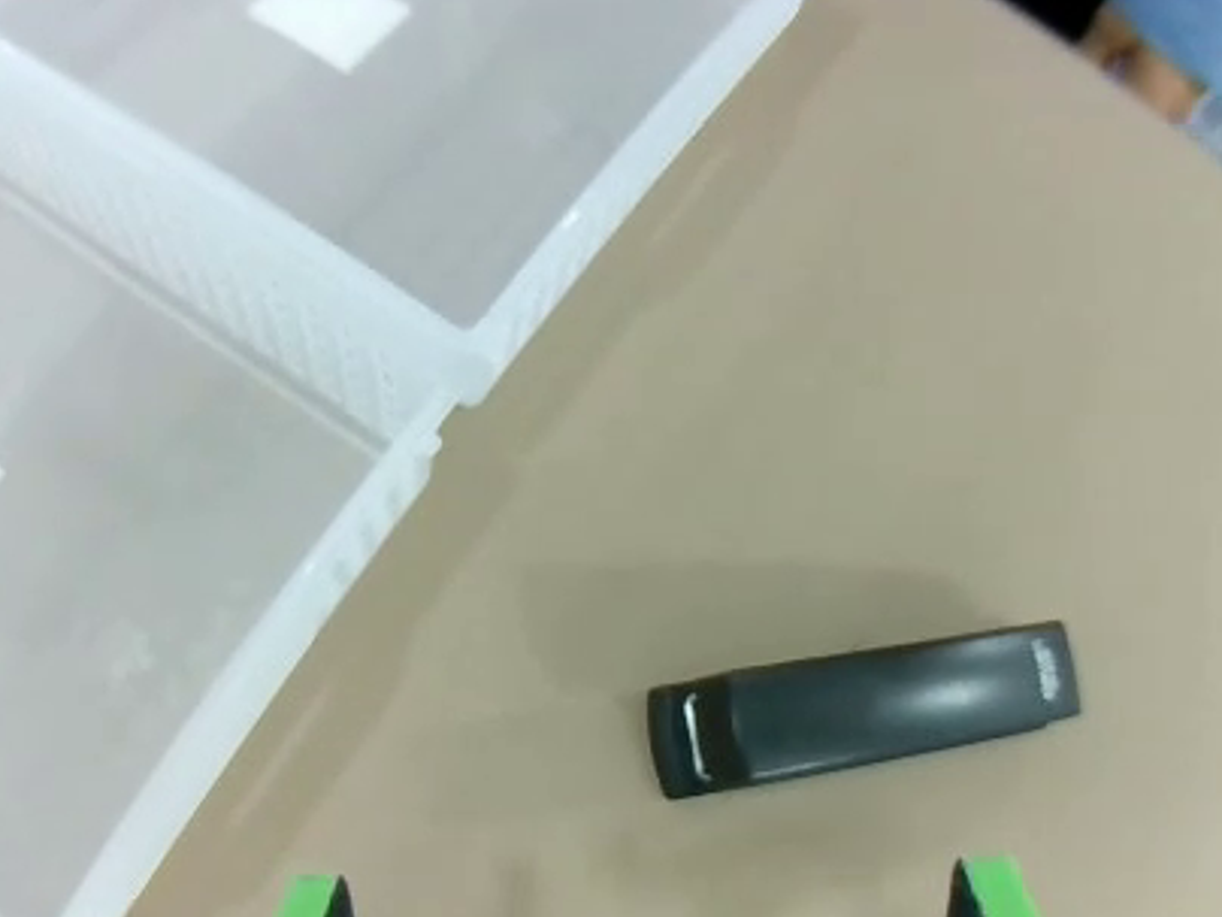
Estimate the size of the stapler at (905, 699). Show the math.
Actual size ≈ 12.2 cm
Edge pixels: (650, 745), (1076, 669)
Apparent size = √((1076 − 650)² + (745 − 669)²) = 433 px
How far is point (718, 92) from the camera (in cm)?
27.5
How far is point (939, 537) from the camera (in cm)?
33.2
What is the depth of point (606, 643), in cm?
31.5
